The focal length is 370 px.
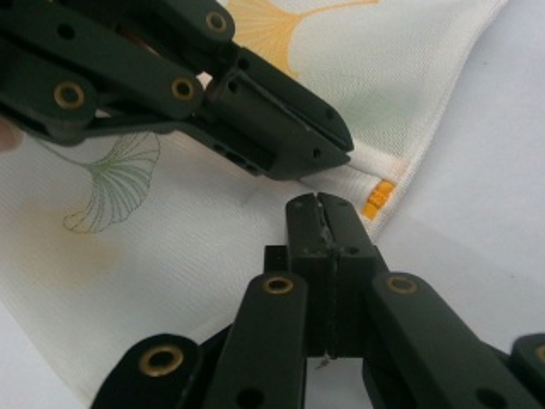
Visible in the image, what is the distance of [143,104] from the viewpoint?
0.080 meters

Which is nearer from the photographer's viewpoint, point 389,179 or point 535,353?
point 535,353

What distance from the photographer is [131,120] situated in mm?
81

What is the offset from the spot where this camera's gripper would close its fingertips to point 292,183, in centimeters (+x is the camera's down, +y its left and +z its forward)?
(-1.3, 0.6, 0.8)

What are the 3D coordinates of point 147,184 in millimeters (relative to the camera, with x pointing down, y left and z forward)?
(-7, 45, 136)

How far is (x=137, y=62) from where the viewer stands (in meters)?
0.076

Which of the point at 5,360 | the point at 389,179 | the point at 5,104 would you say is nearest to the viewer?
the point at 5,104

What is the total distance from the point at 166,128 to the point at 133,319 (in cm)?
6.6

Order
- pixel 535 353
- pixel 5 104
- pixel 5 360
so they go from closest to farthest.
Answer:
1. pixel 535 353
2. pixel 5 104
3. pixel 5 360

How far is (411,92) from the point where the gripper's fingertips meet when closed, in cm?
5.5

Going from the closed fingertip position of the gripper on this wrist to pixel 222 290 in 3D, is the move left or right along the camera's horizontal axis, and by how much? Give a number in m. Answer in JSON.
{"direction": "left", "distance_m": 0.028}

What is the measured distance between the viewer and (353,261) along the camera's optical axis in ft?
0.201

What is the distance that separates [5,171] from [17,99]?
0.117 metres

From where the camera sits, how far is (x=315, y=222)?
3.05 inches

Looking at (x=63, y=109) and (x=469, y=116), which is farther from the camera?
(x=469, y=116)

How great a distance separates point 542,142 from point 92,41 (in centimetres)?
11.9

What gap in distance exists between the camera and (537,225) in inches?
3.81

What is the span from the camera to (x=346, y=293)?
0.209 feet

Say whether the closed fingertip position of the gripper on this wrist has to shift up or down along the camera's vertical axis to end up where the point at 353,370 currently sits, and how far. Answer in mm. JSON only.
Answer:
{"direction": "down", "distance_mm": 36}

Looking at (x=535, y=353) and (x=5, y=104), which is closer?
(x=535, y=353)

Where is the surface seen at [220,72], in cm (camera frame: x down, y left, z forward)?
(-3.2, 1.3, 9.1)

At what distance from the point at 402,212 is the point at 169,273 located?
76 millimetres

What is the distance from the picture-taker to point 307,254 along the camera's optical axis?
0.063m

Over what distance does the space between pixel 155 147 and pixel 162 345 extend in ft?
0.327

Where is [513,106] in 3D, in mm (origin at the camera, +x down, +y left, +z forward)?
(-30, -74, 110)

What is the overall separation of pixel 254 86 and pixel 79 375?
10.5cm

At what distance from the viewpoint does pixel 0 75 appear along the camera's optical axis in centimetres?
6.5
